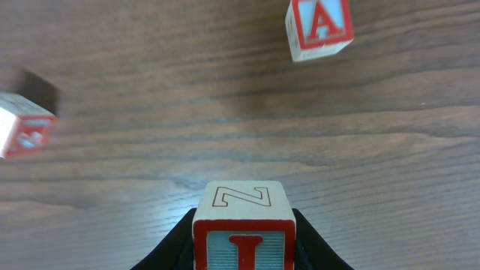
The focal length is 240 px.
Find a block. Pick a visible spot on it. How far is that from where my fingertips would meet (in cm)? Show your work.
Where the fingertips would meet: at (239, 221), depth ≈ 9.5 cm
Block: at (244, 224), depth ≈ 7.0 cm
Forward = object depth - fingertip depth = 7.0 - 9.5 = -2.5 cm
Right of the fingertips ≈ 0.2 cm
Down from the fingertips ≈ -0.8 cm
Distance = √(forward² + right² + down²) = √((-2.5)² + 0.2² + (-0.8)²) = 2.6 cm
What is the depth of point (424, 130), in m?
0.16
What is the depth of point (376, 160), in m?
0.17
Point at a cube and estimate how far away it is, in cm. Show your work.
Pixel: (27, 121)
Edge pixels: (28, 100), (28, 153)
Span in pixels = 153 - 100 = 53 px
Real span ≈ 3.7 cm
Depth = focal length × real span / span in pixels = 240 × 3.7 / 53 = 16.8 cm
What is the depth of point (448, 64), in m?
0.16
